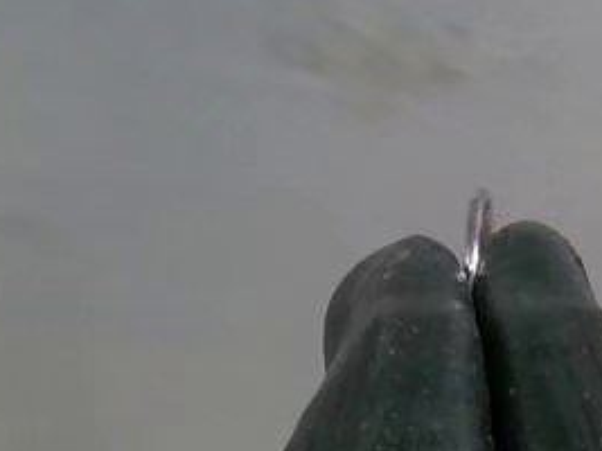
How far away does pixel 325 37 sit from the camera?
563 millimetres

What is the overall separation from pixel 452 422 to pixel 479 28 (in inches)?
19.72

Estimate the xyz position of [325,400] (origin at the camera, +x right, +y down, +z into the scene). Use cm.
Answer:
(0.2, 1.3, 6.7)

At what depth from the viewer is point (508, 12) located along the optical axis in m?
0.529

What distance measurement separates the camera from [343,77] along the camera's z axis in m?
0.569

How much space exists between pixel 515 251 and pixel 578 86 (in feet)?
1.561

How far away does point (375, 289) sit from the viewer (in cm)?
8.1

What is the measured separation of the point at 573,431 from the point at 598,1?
0.497 metres

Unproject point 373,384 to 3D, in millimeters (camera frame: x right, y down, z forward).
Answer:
(5, 11, 66)

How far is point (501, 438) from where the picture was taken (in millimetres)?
65

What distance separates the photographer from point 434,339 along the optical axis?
0.230 ft

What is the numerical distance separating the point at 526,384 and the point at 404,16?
0.500 meters

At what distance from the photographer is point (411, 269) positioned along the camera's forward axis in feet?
0.271

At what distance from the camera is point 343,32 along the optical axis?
1.834 feet

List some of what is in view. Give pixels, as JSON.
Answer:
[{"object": "thin metal key ring", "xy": [476, 219]}]
